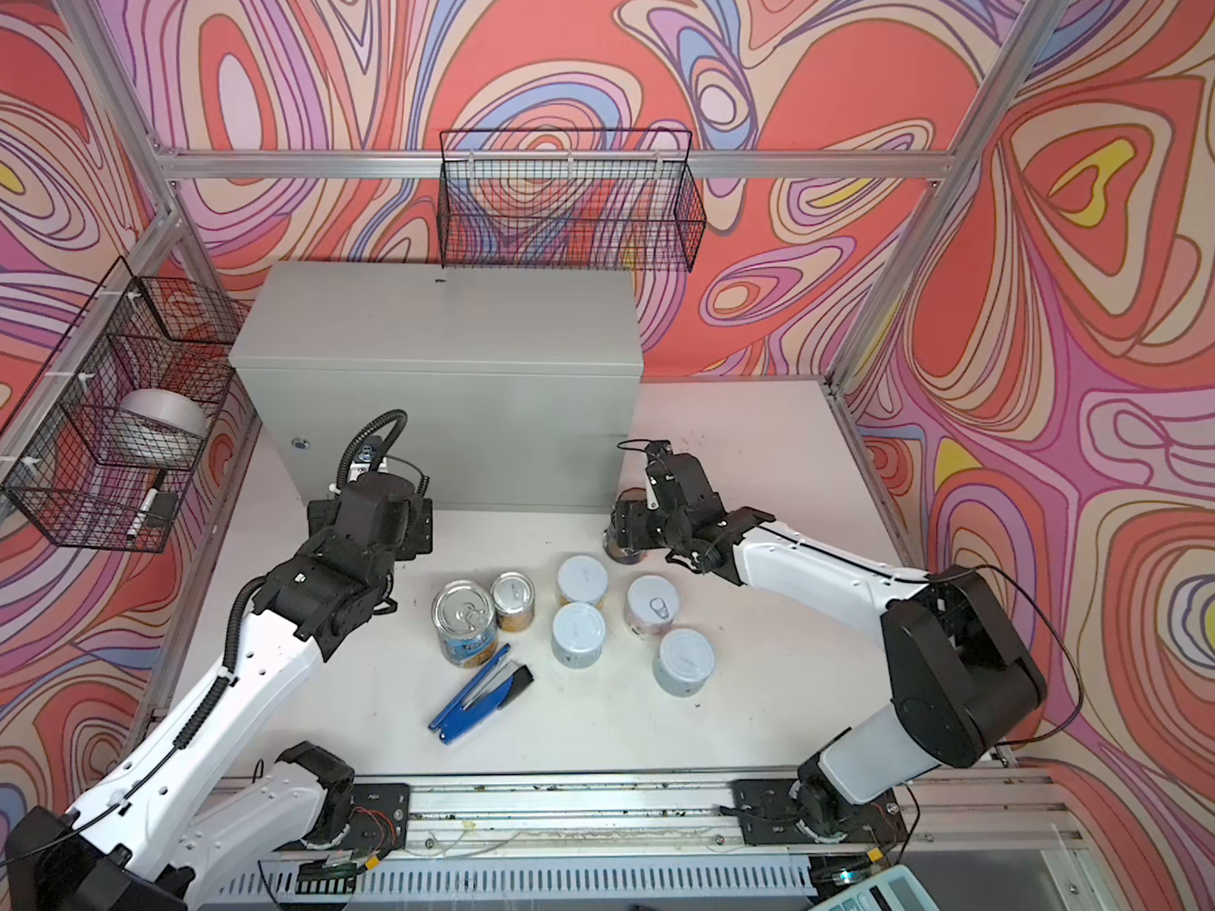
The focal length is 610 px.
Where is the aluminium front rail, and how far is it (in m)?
(482, 844), 0.734 m
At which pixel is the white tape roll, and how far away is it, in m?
(148, 424), 0.703 m
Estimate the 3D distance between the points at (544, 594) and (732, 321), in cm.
65.7
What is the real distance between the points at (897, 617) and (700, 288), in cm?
79.0
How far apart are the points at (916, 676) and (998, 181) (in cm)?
78.2
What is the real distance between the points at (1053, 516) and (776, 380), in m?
0.586
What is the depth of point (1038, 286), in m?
0.796
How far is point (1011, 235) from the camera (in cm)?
84.4
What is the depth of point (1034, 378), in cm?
79.9
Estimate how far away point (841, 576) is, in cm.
53.6
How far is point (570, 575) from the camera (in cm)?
90.1
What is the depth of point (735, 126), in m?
0.924
